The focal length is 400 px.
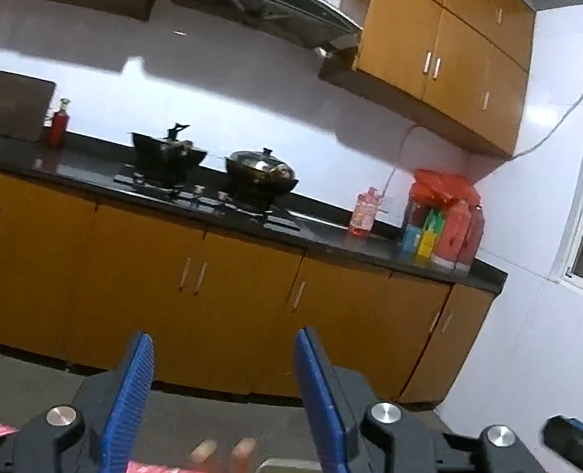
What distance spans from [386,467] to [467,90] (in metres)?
2.068

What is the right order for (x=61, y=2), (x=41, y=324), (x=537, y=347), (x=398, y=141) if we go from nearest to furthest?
(x=41, y=324) → (x=61, y=2) → (x=537, y=347) → (x=398, y=141)

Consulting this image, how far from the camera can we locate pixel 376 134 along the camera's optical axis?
6.772 ft

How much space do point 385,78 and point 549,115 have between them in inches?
40.06

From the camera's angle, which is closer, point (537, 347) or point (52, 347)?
point (52, 347)

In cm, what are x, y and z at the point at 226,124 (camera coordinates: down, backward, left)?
(-52.3, -179.3, 29.3)

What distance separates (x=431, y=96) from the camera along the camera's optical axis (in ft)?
5.620

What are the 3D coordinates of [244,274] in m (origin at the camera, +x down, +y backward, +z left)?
(0.136, -1.402, 0.164)

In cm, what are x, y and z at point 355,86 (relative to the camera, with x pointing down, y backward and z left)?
(-71.9, -182.4, -32.8)

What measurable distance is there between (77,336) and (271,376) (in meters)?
0.785

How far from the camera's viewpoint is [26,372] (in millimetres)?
1176

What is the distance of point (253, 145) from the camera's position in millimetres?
1859

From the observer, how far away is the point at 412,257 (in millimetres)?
1851

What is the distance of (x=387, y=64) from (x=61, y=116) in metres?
1.446

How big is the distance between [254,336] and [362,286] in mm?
474

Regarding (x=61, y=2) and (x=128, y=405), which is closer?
(x=128, y=405)

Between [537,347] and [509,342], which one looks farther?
[509,342]

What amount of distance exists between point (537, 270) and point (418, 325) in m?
0.687

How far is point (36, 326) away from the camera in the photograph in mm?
1197

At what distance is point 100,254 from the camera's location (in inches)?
47.69

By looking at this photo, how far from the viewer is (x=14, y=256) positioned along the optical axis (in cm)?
110.7

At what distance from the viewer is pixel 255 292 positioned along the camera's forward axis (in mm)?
1436

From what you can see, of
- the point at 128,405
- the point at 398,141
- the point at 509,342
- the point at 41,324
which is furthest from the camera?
the point at 398,141
